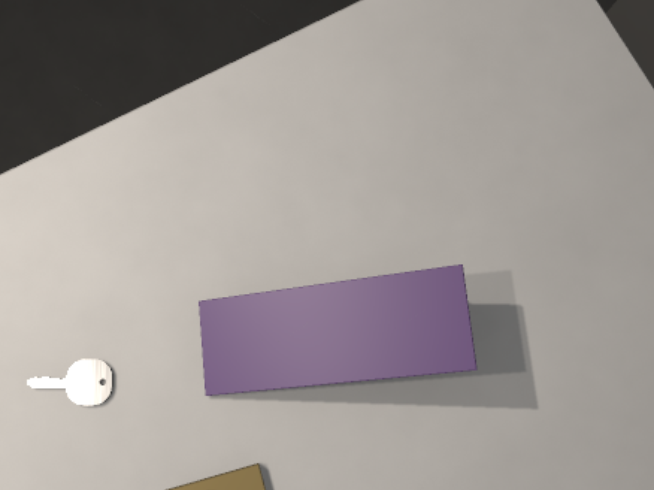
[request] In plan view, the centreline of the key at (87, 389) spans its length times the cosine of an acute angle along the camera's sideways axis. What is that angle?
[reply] 1°.
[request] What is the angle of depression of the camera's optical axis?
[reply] 77°.
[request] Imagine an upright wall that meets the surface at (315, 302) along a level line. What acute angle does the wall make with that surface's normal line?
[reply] 18°.
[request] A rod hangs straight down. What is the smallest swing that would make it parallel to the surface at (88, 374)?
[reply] 90°.
